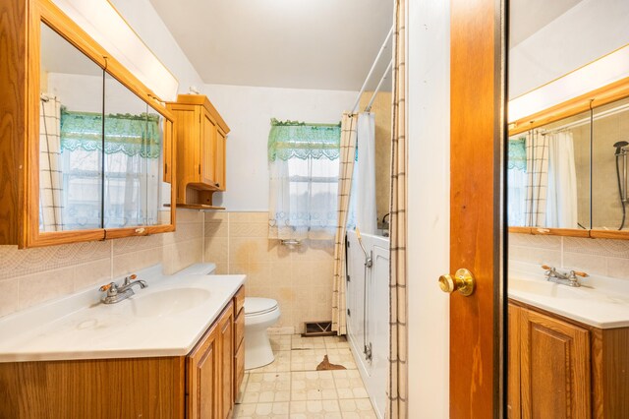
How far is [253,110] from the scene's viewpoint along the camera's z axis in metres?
2.61

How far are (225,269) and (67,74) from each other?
6.45ft

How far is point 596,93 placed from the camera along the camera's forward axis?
353 millimetres

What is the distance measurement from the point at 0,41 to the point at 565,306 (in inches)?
55.5

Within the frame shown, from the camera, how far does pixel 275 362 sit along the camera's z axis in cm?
209

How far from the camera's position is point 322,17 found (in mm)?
1713

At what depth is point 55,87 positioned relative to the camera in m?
0.83

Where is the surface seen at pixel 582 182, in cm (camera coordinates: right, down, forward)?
(39, -4, 37)

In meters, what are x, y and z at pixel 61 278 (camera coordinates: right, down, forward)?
(-0.98, 0.27, 0.99)

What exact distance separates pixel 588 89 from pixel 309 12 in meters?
1.78

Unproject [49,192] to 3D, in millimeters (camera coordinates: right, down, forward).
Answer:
(-837, -54, 808)

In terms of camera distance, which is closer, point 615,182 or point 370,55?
point 615,182

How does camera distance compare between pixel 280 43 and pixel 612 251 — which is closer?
pixel 612 251

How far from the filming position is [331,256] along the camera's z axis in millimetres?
2625

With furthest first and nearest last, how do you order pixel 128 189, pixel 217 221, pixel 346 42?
1. pixel 217 221
2. pixel 346 42
3. pixel 128 189

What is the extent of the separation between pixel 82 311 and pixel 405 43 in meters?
1.65

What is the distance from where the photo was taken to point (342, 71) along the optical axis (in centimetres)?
233

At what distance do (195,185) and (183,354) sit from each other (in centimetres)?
150

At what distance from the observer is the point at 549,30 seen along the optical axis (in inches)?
16.6

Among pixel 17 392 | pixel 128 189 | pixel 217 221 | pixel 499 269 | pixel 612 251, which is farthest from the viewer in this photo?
pixel 217 221

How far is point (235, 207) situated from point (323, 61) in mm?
1571

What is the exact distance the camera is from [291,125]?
98.4 inches

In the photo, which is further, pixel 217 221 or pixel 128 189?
pixel 217 221
